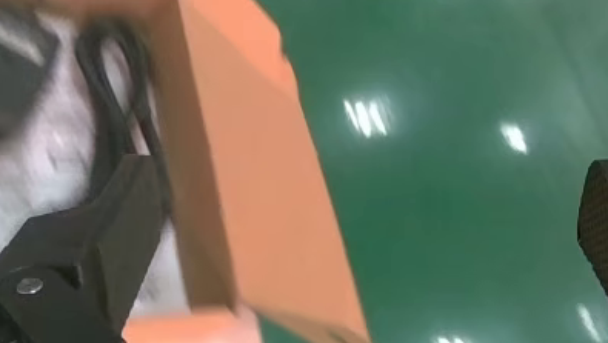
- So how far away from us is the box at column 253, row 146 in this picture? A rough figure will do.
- Roughly 45 cm from the viewpoint.
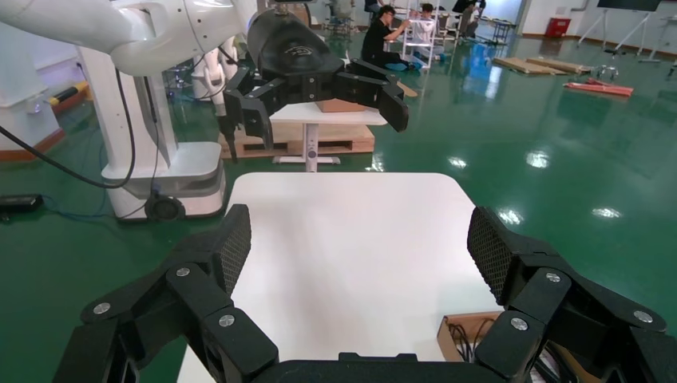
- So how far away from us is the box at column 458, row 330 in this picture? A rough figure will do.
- Roughly 48 cm from the viewpoint.
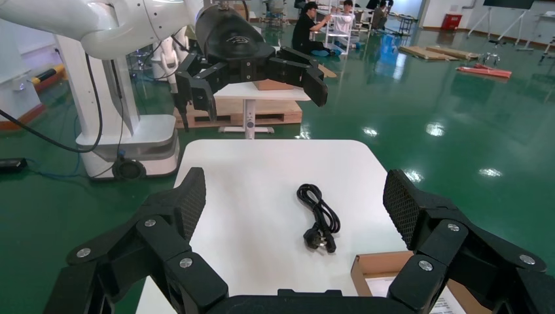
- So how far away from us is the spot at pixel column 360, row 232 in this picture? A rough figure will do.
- Roughly 58 cm from the viewpoint.
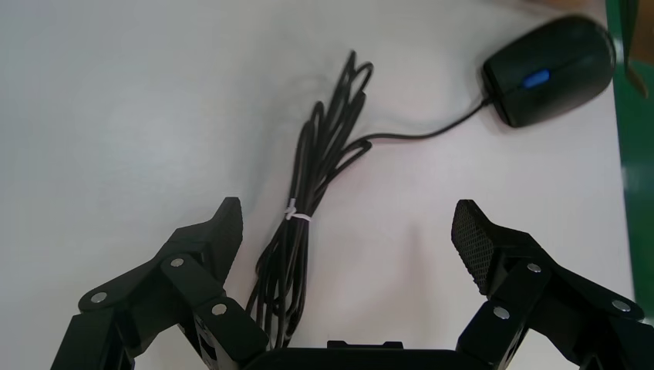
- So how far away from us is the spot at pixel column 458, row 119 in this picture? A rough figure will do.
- Roughly 22 cm from the viewpoint.
